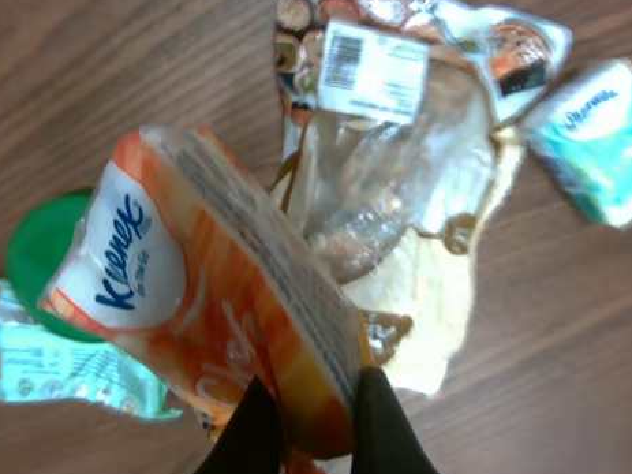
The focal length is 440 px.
### Would you say the spot at pixel x=554, y=342 lies more than 0.18 meters from where the camera is?
Yep

### Which one's nearer, the spot at pixel x=444, y=350 or the spot at pixel x=460, y=100? Answer in a sentence.
Measured from the camera, the closer of the spot at pixel x=444, y=350 and the spot at pixel x=460, y=100 is the spot at pixel x=460, y=100.

### am i right that the spot at pixel x=197, y=275 is further from camera than the spot at pixel x=300, y=167
Nope

### The spot at pixel x=460, y=100 and the spot at pixel x=512, y=90: distance? Answer in a sentence.
distance from the spot at pixel x=460, y=100 to the spot at pixel x=512, y=90 is roughly 0.04 meters

